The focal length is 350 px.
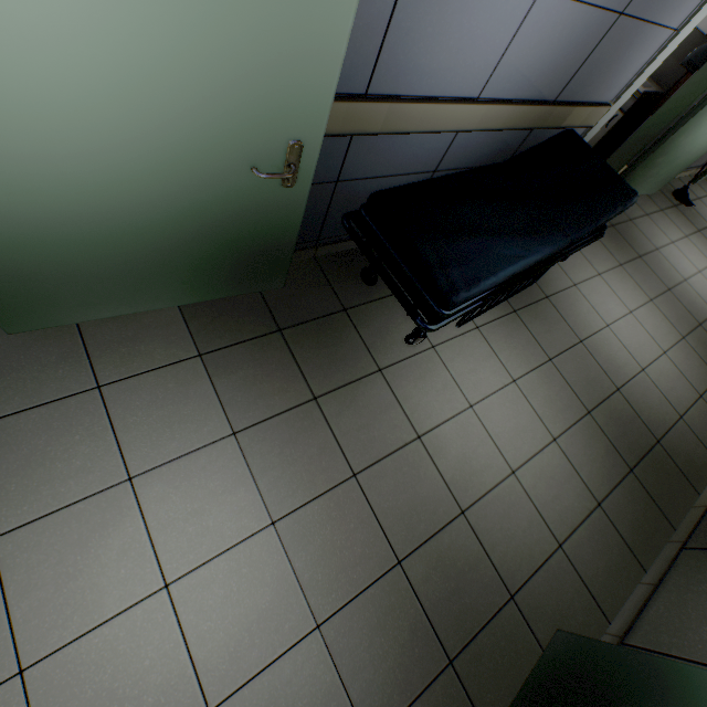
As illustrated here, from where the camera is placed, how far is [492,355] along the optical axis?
277 centimetres

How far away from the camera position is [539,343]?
3014 millimetres

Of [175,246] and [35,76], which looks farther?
[175,246]

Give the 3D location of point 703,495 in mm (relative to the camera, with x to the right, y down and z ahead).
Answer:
(2772, 1125, 2803)

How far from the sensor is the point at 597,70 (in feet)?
7.83

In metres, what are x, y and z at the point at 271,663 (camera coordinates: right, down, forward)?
(-0.36, 1.35, 1.54)

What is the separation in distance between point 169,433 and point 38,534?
2.00 feet

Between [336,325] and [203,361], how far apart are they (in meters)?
0.87

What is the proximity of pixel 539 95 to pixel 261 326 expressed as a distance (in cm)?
236

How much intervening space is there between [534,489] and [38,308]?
299 centimetres

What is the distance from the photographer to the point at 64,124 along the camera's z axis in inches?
42.4

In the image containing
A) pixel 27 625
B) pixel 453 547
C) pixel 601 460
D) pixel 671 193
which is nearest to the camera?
pixel 27 625

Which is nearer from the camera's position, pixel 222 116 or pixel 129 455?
pixel 222 116

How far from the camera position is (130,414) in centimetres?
179

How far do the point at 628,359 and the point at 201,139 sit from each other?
3.81m

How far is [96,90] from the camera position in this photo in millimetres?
1035

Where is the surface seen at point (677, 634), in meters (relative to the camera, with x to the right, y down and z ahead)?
(1.69, 1.47, 1.85)

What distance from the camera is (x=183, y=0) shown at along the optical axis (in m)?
0.94

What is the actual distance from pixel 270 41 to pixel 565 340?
3.07 metres

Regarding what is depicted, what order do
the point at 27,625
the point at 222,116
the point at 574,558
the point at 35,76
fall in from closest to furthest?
the point at 35,76 → the point at 222,116 → the point at 27,625 → the point at 574,558

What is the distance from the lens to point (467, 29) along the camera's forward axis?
1645 mm

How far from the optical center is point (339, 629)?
167 cm

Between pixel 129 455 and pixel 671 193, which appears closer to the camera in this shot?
pixel 129 455
